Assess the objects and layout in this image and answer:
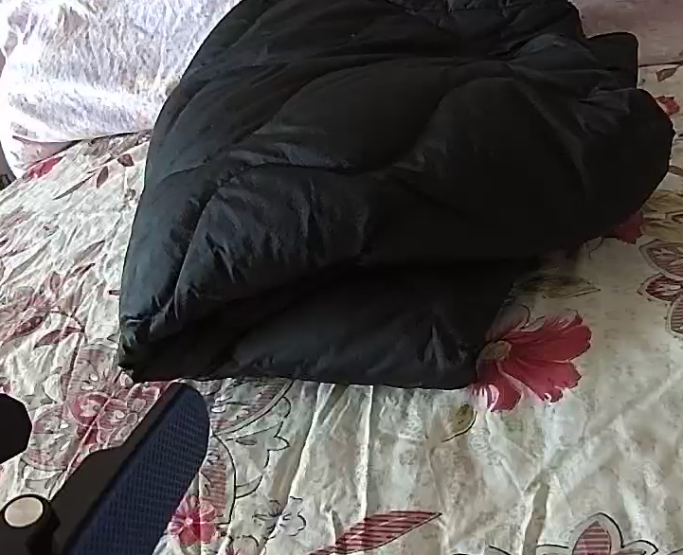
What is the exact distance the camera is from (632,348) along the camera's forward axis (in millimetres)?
254

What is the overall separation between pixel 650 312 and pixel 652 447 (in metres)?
0.08

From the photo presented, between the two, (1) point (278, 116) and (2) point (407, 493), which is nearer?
(2) point (407, 493)

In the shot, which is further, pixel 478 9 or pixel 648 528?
pixel 478 9

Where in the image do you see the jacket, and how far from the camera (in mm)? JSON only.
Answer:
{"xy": [387, 169], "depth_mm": 260}

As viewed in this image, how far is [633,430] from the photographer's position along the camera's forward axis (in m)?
0.22

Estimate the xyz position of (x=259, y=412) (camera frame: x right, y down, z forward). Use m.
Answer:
(-0.044, 0.070, 0.299)

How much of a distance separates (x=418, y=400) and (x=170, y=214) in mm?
153

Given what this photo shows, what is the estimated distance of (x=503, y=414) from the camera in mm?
255

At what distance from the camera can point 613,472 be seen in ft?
0.70

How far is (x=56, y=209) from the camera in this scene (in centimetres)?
57.8

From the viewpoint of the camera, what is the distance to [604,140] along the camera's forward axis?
254mm

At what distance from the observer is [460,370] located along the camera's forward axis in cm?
25.9

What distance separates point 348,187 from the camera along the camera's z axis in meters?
0.25

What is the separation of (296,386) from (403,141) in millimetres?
138

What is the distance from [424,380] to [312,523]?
0.08m

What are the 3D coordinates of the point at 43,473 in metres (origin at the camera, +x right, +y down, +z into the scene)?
(-0.189, 0.123, 0.317)

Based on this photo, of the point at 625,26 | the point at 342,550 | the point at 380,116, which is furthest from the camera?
the point at 625,26
